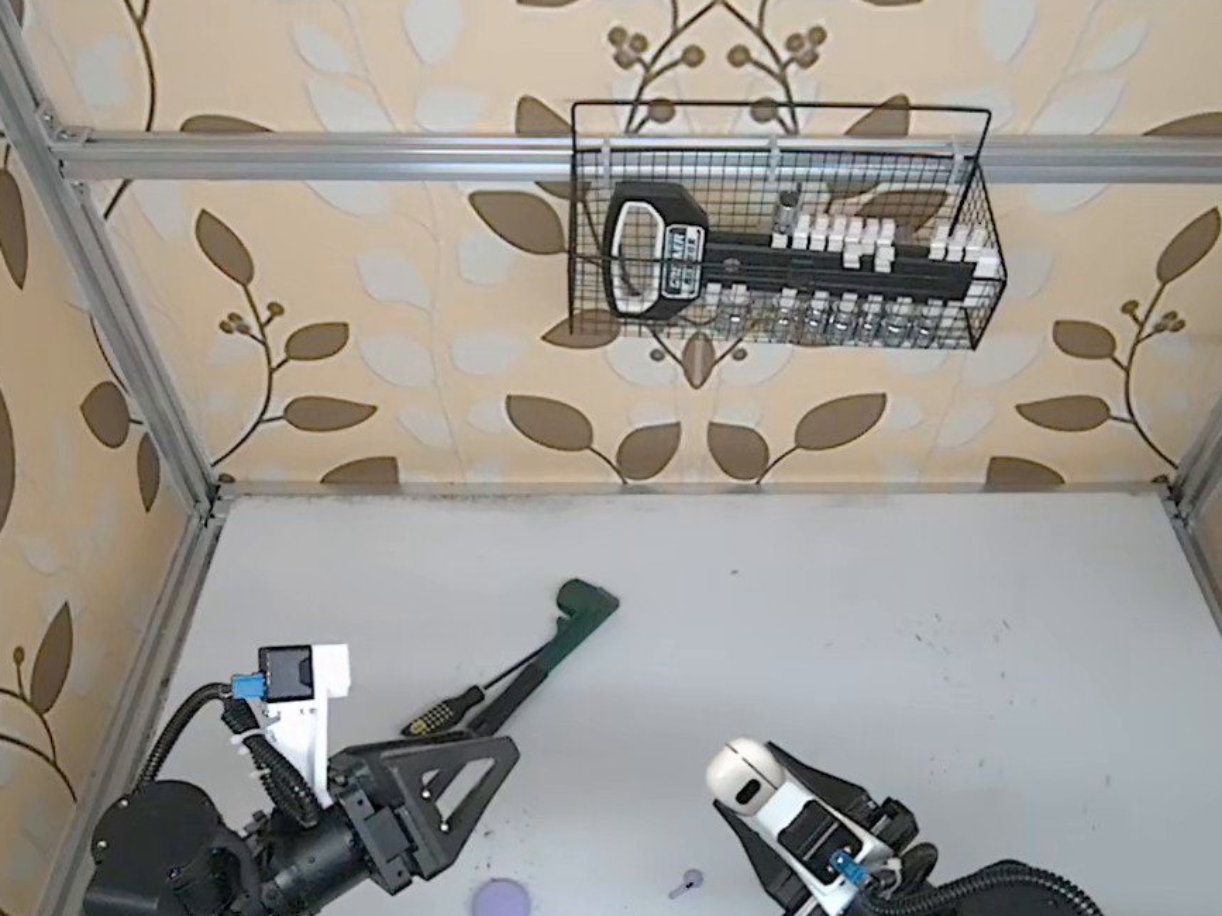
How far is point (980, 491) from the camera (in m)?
1.24
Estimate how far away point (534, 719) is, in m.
1.04
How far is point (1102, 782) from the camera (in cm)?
98.0
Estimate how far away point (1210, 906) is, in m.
0.91
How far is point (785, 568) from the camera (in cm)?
115.4
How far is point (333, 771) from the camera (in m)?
0.60
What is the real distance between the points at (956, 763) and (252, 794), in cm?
67.2
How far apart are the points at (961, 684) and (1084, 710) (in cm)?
12.0
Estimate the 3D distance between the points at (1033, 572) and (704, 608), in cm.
37.5
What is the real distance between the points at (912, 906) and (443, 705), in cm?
54.6
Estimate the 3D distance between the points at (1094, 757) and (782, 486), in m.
0.47
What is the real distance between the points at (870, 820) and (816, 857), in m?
0.09
